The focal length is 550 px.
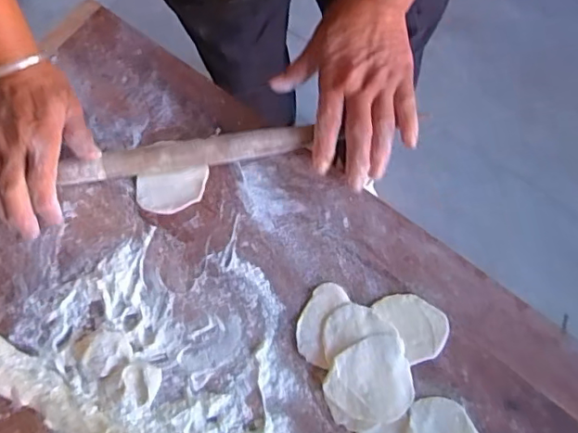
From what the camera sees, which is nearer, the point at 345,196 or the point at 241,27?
the point at 345,196

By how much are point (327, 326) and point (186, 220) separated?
0.15m

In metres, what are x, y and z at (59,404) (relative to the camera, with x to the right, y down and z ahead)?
(-0.177, 0.145, 0.426)

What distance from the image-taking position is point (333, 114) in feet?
1.50

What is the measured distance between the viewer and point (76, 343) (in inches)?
17.79

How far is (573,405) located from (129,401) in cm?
34.2

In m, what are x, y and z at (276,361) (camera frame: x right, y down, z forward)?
(-0.010, 0.115, 0.448)

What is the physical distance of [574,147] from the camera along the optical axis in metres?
1.16

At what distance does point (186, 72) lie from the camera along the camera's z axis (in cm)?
51.3

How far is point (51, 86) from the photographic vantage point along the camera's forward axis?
1.499 feet

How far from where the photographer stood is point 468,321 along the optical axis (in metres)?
0.46

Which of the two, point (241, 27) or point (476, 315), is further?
point (241, 27)

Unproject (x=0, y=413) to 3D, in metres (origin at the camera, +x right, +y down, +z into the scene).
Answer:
(-0.230, 0.157, 0.438)

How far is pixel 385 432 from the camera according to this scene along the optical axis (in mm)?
430

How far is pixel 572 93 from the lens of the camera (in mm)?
1183

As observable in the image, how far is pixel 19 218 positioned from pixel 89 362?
0.13 metres

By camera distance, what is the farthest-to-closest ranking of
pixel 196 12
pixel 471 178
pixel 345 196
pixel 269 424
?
pixel 471 178
pixel 196 12
pixel 345 196
pixel 269 424

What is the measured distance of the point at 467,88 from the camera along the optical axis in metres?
1.17

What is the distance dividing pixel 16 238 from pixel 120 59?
19.5 centimetres

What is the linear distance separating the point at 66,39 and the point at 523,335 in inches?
19.40

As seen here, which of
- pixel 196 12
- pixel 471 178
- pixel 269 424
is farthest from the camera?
pixel 471 178

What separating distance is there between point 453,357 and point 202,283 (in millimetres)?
211

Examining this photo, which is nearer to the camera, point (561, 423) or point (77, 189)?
point (561, 423)
